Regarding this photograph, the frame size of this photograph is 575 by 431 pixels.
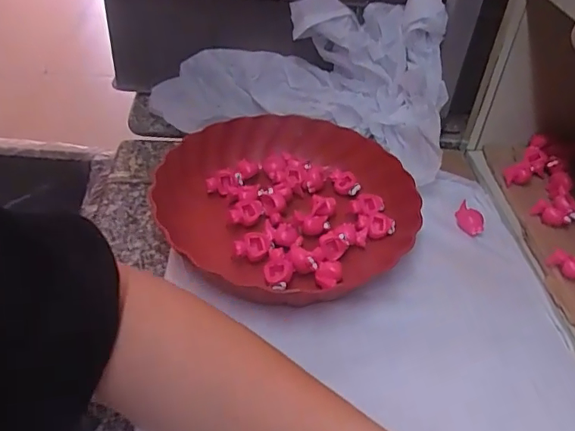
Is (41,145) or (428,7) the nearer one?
(428,7)

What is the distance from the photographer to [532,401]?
369 millimetres

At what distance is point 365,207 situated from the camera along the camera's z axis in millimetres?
514

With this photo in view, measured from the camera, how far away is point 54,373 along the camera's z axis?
1.047 feet

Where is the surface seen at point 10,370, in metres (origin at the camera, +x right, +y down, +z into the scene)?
(-0.158, 0.088, 0.311)

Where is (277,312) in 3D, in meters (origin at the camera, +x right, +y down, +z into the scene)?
(-0.007, 0.078, 0.427)

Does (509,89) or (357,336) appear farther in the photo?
(509,89)

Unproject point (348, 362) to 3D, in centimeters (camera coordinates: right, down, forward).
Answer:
(4.6, 10.9, 39.0)

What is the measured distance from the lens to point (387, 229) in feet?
1.64

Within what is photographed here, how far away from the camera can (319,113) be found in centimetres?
59.3

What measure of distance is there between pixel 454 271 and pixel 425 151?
0.15 meters

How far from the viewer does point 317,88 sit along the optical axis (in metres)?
0.60

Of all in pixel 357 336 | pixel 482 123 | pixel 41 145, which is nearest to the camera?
pixel 357 336

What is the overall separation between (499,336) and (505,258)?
0.10 m

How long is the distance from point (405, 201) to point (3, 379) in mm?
353

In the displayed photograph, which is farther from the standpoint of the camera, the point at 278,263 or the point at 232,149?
the point at 232,149

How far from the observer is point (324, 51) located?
0.60m

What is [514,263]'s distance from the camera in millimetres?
482

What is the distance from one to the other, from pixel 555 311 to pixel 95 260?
0.38 m

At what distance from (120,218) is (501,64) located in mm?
432

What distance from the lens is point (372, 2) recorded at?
576 mm

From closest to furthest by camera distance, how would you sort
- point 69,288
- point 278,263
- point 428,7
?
point 69,288
point 278,263
point 428,7

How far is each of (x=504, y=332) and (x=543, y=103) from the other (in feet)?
0.95
